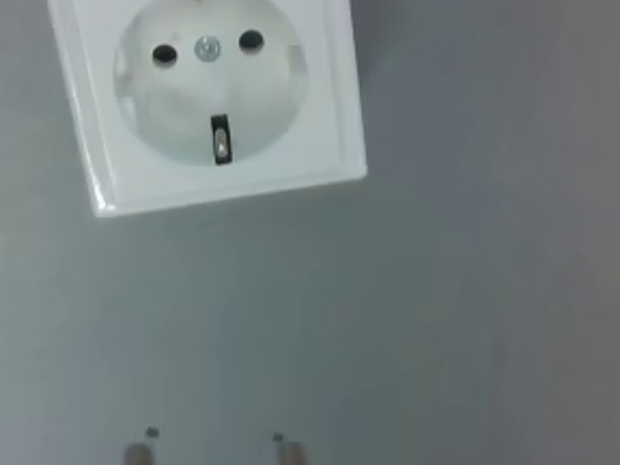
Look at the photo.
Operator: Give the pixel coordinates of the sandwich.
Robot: Not in view
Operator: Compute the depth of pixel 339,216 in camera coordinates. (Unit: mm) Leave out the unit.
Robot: 343
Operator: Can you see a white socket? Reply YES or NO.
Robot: YES
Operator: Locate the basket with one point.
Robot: Not in frame
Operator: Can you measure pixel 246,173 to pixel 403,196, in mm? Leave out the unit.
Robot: 73
